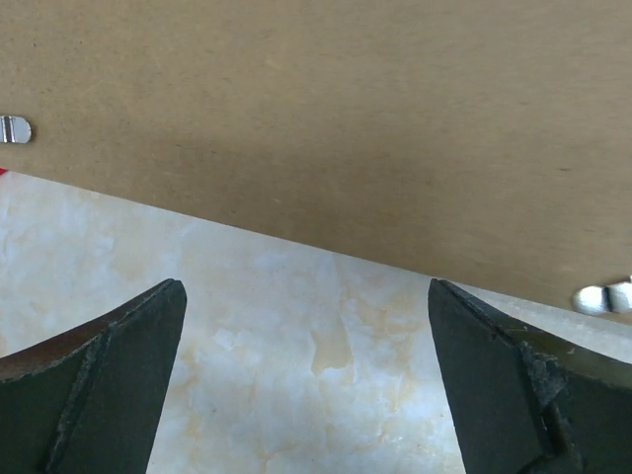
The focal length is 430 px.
> Which of the spot at <485, 430> and the spot at <1, 181> is at the front, depth-wise?
the spot at <485, 430>
> Measure how far the spot at <242, 339> and the spot at <490, 129> are from each other.
24.9 cm
> I'd like the distance from the camera to the spot at <490, 129>.
10.2 cm
> Is it the case that the spot at <242, 339> lies farther from the camera than the spot at <480, 328>? Return a boolean.
true
> Quick one: depth of the spot at <375, 127>?
10.7 cm
> distance from camera to the spot at <443, 147>?
10.5 cm
> Measure the spot at <375, 127> to the spot at <485, 430>, straight line.
7.8 cm
